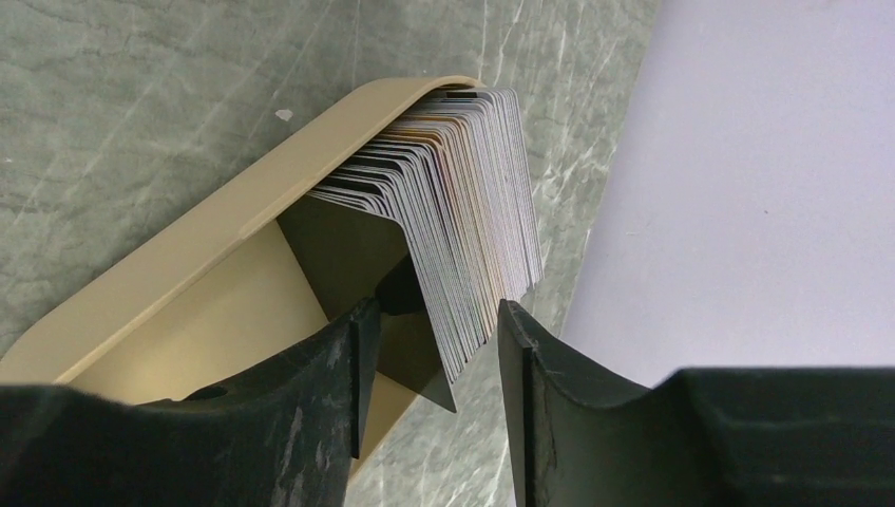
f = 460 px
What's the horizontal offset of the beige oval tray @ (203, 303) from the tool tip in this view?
Left: 8 centimeters

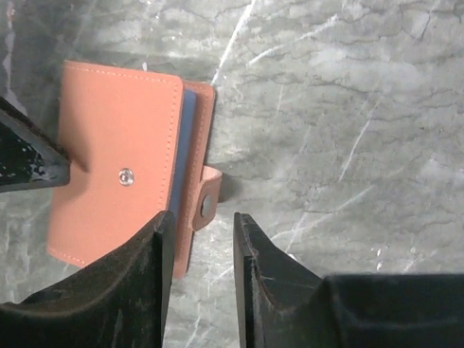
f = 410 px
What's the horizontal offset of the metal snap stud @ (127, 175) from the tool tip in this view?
Left: 4 centimeters

